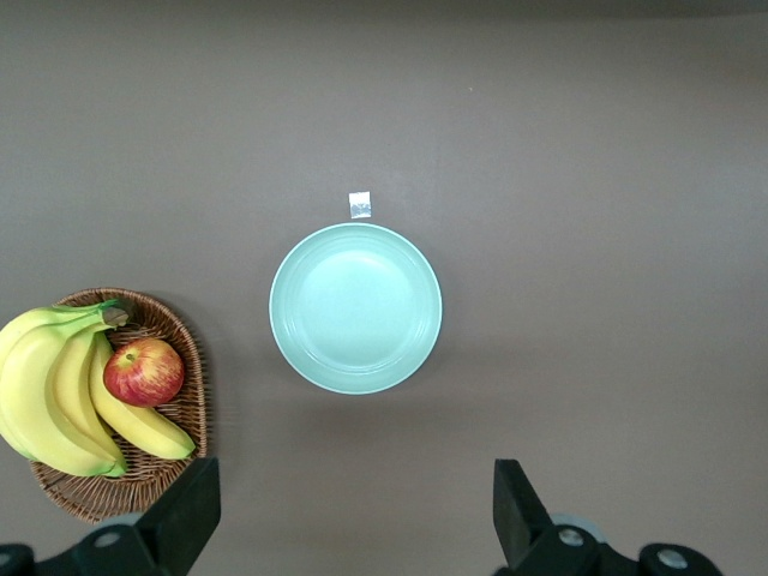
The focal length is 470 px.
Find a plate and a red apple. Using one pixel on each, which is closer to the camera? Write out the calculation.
Plate: pixel (355, 300), depth ≈ 54.7 cm
Red apple: pixel (145, 369), depth ≈ 47.4 cm
Depths: 47.4 < 54.7
Closer to the camera: red apple
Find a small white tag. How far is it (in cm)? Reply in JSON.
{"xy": [358, 198], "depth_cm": 53.7}
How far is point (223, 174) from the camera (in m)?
0.531
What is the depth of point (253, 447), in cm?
56.3
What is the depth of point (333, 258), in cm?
54.1
